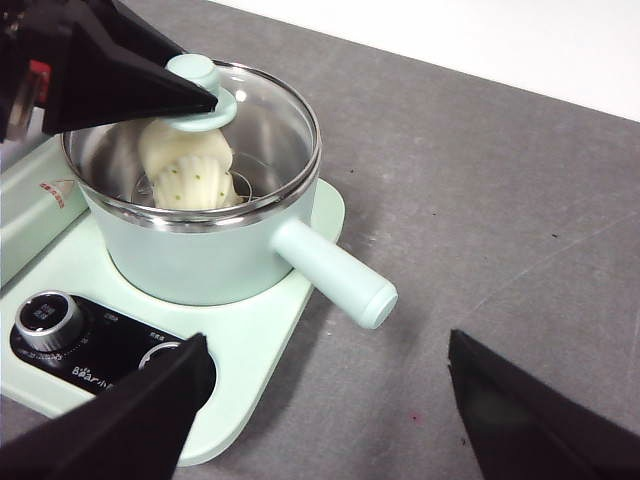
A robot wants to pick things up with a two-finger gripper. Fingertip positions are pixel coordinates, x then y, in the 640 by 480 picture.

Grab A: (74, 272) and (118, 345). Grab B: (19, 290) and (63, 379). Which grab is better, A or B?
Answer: B

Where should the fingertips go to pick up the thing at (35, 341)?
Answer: [[21, 298], [85, 357]]

